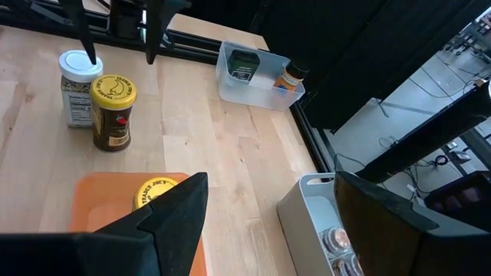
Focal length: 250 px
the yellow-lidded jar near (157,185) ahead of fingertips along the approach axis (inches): 4.5
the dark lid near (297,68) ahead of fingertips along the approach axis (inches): 16.8
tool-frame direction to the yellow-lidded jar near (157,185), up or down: down
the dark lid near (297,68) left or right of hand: right
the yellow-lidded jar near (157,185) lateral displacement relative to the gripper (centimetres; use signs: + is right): -9.8
